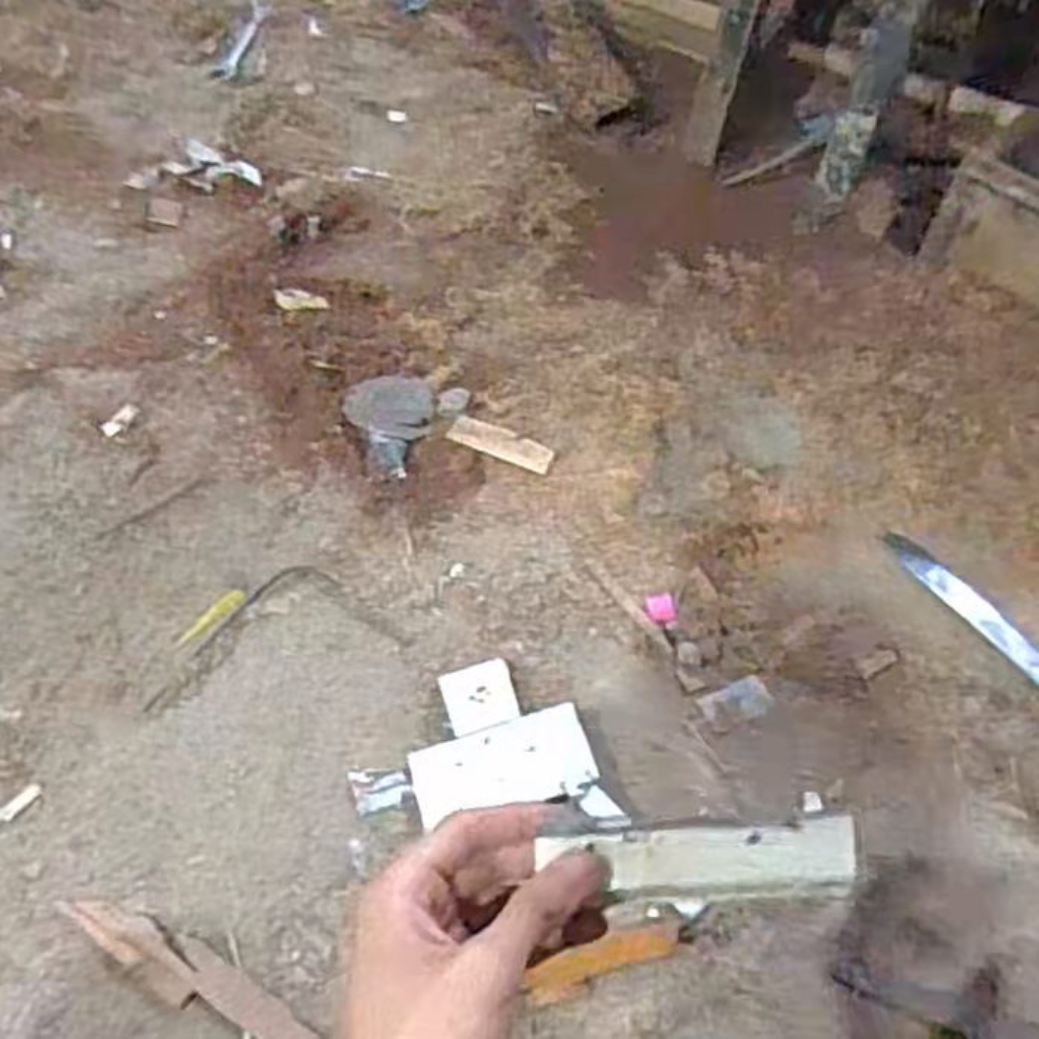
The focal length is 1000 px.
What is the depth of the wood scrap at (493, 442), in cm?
90.0
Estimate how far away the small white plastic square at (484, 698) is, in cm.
74.7
